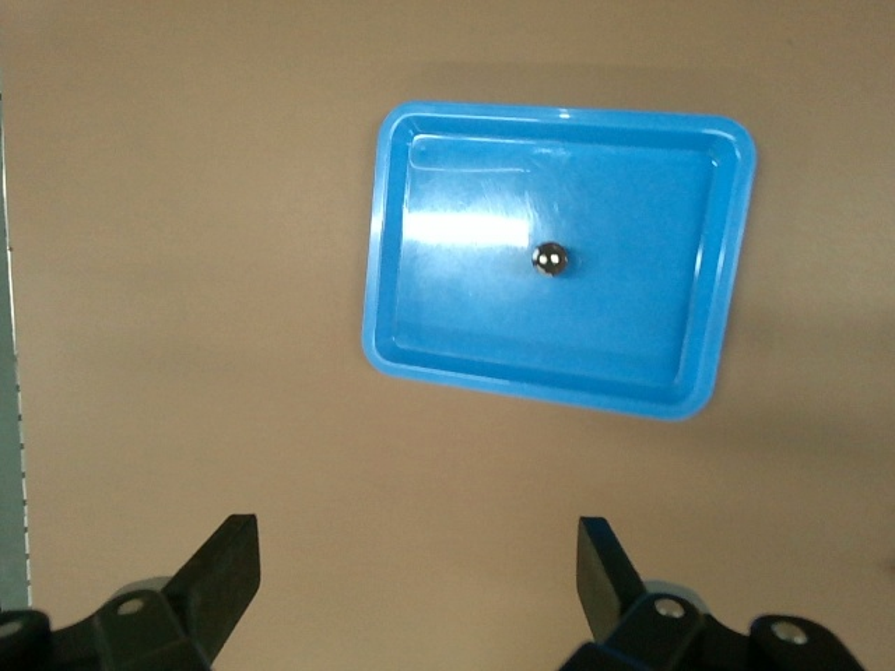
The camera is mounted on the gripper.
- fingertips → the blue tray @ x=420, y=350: 16.0 in
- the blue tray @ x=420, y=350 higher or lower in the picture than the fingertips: higher
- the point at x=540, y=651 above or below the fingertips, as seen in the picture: below
